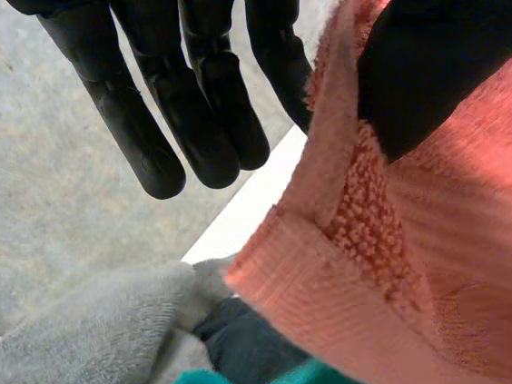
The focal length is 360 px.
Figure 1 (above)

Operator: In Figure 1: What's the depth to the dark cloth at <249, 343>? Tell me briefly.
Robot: It's about 10.4 in away.
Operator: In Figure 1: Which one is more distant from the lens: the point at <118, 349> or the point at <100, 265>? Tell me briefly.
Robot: It's the point at <100, 265>.
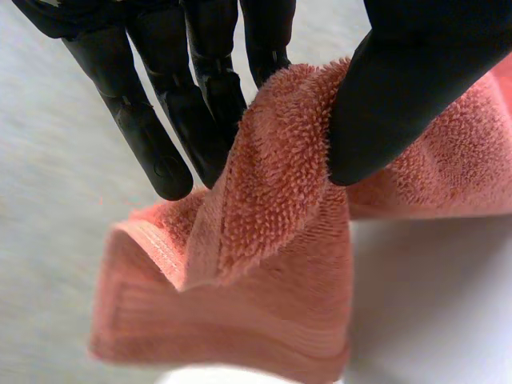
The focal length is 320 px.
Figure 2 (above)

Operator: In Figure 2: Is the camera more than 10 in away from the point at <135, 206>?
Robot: yes
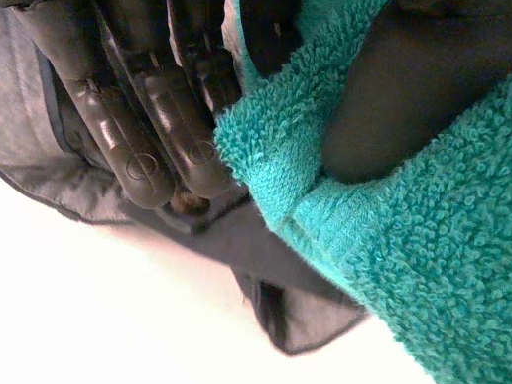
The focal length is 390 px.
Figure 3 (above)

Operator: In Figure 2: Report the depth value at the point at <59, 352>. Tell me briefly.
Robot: The camera is 19.7 in from the point at <59, 352>.
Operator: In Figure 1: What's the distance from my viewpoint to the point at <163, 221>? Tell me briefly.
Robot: The point at <163, 221> sits about 23.7 in away.
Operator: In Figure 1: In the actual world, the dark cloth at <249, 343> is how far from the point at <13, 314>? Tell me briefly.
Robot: Somewhere around 18.6 in.
